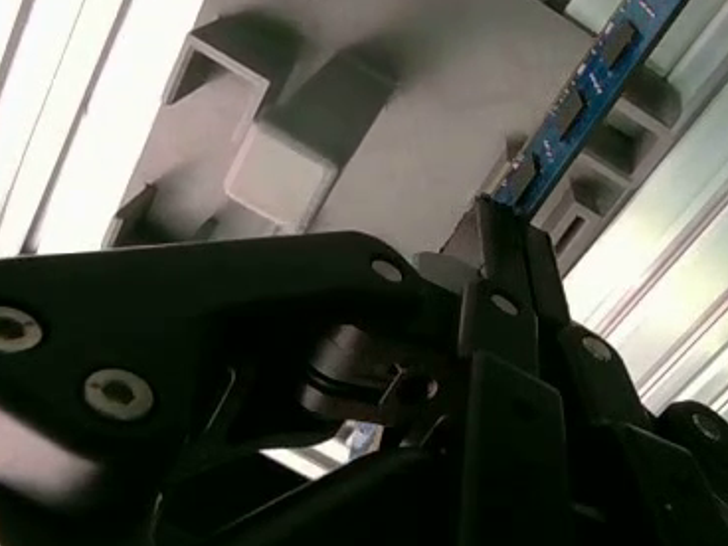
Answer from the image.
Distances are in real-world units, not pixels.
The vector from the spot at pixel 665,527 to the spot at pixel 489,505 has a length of 2.2 cm.
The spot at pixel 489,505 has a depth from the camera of 7.5 cm.
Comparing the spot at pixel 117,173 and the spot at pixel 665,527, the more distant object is the spot at pixel 117,173.
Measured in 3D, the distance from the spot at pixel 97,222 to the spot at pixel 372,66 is 17.0 cm.
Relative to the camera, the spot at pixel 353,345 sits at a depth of 10.5 cm.
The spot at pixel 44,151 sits 40.9 cm from the camera.
